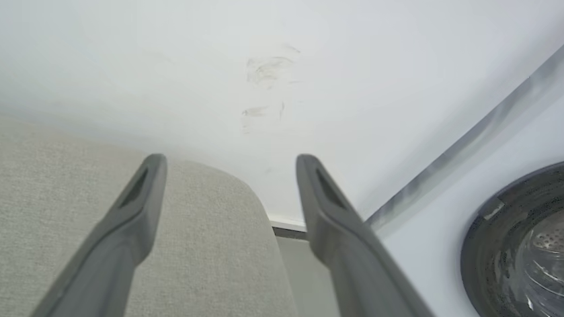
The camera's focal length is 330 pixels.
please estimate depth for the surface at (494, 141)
Roughly 0.757 m from the viewpoint.
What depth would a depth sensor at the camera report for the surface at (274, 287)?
Approximately 0.402 m.
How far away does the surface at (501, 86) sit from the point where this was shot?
About 0.778 m from the camera.
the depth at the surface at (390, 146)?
I'd estimate 0.823 m.
